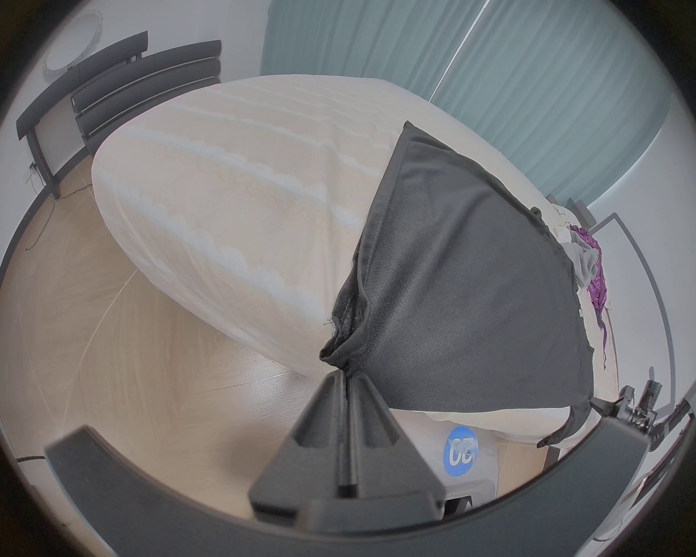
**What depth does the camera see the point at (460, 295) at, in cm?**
The point at (460, 295) has a depth from the camera of 15.7 cm.

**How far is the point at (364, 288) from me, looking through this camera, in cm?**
The camera depth at the point at (364, 288) is 12.5 cm.

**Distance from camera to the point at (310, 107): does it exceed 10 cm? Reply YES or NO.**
YES.

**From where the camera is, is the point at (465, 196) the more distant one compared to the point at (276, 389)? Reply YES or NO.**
NO.

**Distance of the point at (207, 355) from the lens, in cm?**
The point at (207, 355) has a depth from the camera of 39.6 cm.

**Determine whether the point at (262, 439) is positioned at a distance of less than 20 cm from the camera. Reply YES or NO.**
NO.

